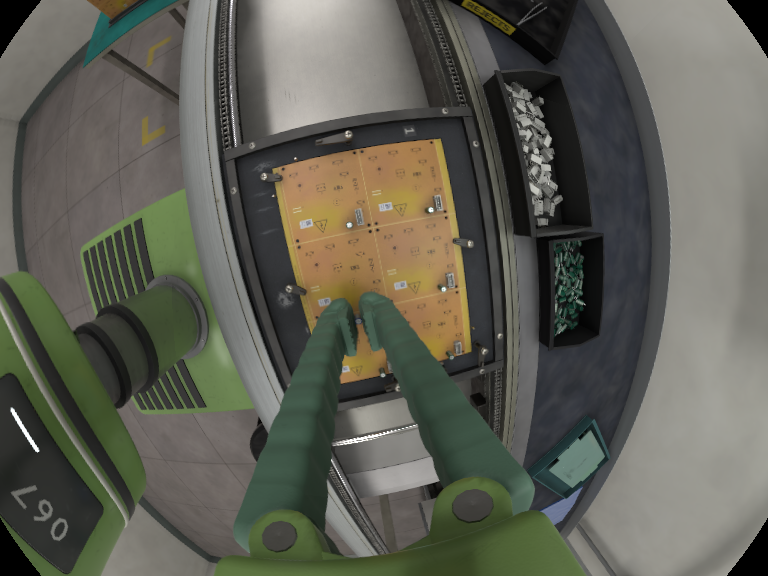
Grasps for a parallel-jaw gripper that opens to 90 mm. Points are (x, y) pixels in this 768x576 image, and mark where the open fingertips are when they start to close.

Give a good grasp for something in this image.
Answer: [[457, 265], [465, 219]]

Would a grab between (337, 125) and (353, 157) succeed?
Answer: Yes

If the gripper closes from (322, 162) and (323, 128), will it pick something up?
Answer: Yes

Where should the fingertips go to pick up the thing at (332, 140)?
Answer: [[331, 129], [338, 158]]

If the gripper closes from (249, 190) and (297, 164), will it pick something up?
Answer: Yes

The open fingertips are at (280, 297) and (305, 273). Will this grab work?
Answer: Yes

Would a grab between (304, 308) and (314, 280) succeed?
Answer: No

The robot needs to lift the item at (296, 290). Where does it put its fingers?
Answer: [[287, 313], [302, 263]]

